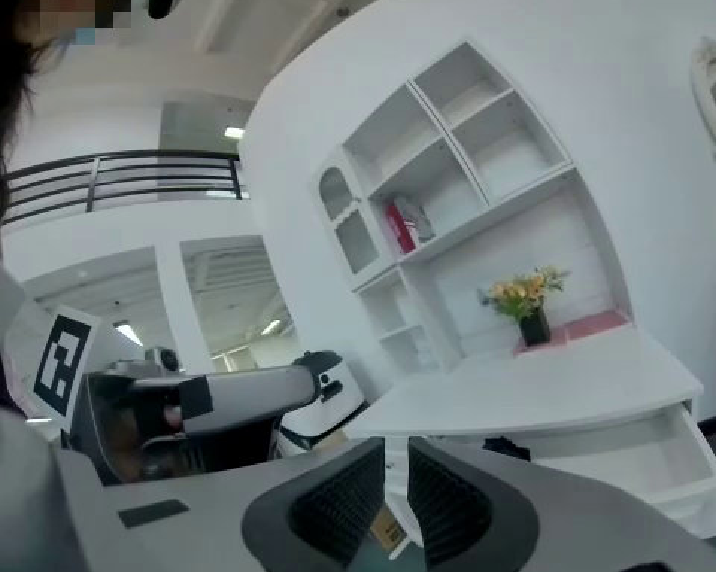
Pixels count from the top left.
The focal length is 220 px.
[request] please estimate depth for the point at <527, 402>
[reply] approx. 37.7 centimeters
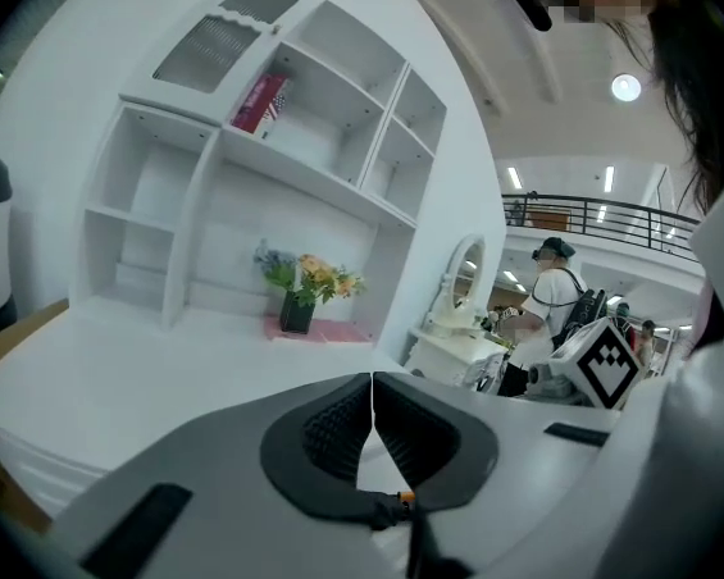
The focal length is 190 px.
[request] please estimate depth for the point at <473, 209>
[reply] approx. 143.7 centimeters
